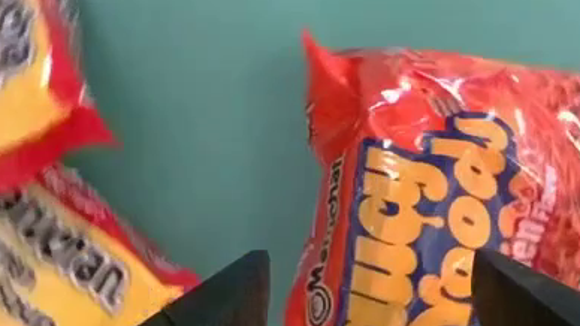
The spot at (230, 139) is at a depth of 7.6 inches.
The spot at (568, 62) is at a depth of 6.7 inches.
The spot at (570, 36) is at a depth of 6.8 inches.
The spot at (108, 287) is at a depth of 6.2 inches.
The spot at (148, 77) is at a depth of 8.1 inches.
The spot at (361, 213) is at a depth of 4.6 inches.
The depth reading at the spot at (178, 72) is 8.0 inches.
